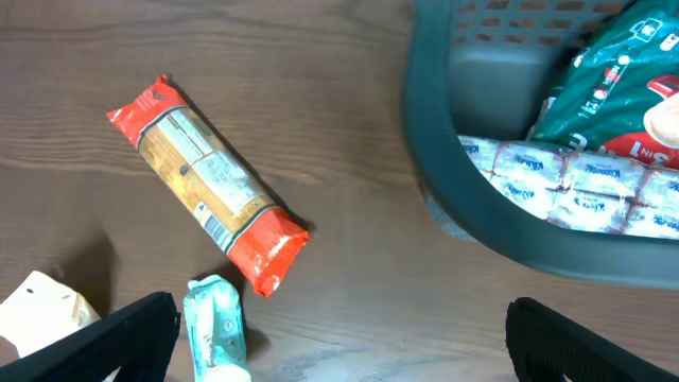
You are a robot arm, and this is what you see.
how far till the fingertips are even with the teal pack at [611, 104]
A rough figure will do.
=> 24 cm.
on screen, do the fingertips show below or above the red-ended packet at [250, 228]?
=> Below.
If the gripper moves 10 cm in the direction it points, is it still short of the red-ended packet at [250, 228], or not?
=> Yes.
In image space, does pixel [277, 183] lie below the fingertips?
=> No.
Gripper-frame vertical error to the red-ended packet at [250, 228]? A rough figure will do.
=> Down: 13 cm.
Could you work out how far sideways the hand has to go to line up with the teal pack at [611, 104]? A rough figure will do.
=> Right: 24 cm.
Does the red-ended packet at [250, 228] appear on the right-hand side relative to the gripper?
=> No.
